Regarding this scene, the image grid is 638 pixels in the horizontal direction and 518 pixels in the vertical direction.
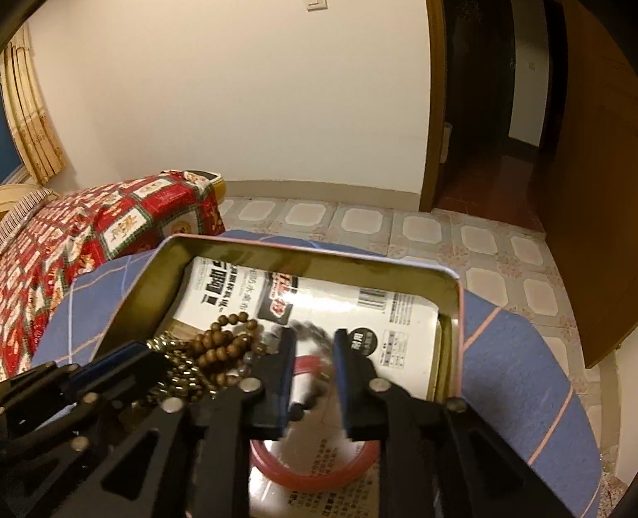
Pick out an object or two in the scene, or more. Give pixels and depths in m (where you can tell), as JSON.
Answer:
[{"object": "brown wooden door", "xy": [602, 197]}, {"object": "blurred dark beaded bracelet", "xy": [315, 334]}, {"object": "open rectangular gold-lined metal tin", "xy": [454, 322]}, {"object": "red patterned cover", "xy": [90, 234]}, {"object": "red ring-shaped bangle", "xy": [311, 480]}, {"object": "tiled floor", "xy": [402, 226], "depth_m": 1.159}]

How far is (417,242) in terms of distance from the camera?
3.520ft

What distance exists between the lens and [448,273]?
0.115 m

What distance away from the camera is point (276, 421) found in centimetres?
6.2

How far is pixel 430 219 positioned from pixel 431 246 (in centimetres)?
19.9

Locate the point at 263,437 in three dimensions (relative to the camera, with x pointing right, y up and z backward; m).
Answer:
(-0.016, -0.052, -0.060)

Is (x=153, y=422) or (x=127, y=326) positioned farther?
(x=127, y=326)

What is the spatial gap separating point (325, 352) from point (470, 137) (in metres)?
2.737

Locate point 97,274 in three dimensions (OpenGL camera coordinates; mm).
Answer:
(-263, -14, -218)

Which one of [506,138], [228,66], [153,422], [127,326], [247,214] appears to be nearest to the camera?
[153,422]

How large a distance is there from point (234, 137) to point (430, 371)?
1399mm

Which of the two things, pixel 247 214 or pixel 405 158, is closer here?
pixel 405 158

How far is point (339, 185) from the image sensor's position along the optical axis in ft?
4.191

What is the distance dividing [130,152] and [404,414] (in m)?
2.163

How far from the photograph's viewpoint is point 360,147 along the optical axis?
1.093 m

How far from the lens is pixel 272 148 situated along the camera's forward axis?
1215mm

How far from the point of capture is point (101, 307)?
18.5 cm

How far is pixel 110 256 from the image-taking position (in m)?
0.266
